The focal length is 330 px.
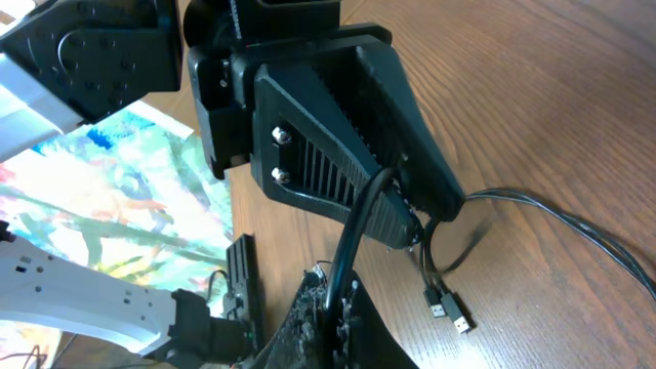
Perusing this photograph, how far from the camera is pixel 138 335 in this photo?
0.39 meters

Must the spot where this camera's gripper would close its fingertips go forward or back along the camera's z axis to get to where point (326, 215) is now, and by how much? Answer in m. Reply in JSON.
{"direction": "forward", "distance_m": 0.047}

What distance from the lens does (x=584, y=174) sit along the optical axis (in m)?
0.32

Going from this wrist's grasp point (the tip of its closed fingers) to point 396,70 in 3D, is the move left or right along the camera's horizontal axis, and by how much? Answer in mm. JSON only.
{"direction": "right", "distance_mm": 31}

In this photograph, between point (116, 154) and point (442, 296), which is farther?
point (116, 154)

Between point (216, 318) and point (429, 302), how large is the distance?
315mm

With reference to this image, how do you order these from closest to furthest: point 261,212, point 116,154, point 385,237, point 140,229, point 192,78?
point 385,237 → point 192,78 → point 261,212 → point 116,154 → point 140,229

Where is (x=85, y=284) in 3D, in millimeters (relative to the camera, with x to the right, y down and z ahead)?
(-258, 110, 355)

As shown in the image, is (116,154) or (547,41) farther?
(116,154)

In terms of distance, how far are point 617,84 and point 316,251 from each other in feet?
1.38

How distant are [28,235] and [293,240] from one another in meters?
0.98

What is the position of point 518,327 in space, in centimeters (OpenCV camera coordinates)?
(17.8, 13.3, 30.4)

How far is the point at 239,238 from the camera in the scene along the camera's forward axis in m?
0.66

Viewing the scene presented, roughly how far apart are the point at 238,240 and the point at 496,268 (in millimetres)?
474

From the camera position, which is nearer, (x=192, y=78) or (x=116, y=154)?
(x=192, y=78)

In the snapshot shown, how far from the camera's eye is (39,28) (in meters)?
0.15

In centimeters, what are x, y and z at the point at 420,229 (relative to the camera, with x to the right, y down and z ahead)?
(3.2, 1.5, 11.1)

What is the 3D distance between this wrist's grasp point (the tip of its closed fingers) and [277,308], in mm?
475

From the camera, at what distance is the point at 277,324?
1.700ft

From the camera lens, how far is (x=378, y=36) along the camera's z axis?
167 millimetres

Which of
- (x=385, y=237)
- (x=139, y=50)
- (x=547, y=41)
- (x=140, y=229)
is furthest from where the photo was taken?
(x=140, y=229)

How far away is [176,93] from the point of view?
0.81m

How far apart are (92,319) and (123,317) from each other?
0.03 meters

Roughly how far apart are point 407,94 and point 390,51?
24 mm

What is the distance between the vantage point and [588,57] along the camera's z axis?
360 mm

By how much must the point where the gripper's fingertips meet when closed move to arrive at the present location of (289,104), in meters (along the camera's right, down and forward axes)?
(-0.013, -0.063, 0.025)

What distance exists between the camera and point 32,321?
12.24 inches
